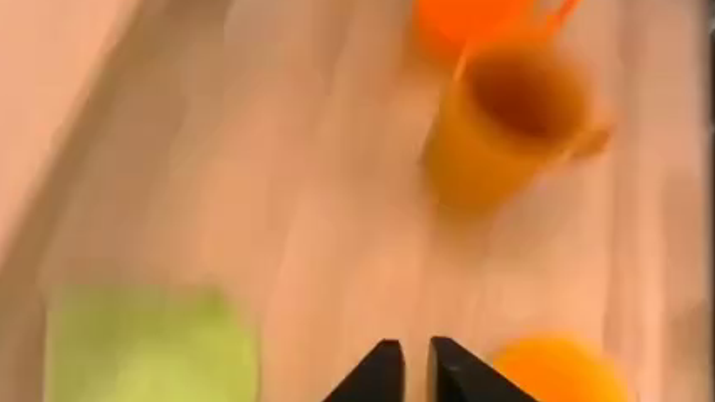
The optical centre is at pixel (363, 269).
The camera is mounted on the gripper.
Where is the brownish-orange mug located with respect to the camera? Answer as x, y, z in centimeters, with axes x right, y down, z forward. Answer: (10.5, -11.2, 38.9)
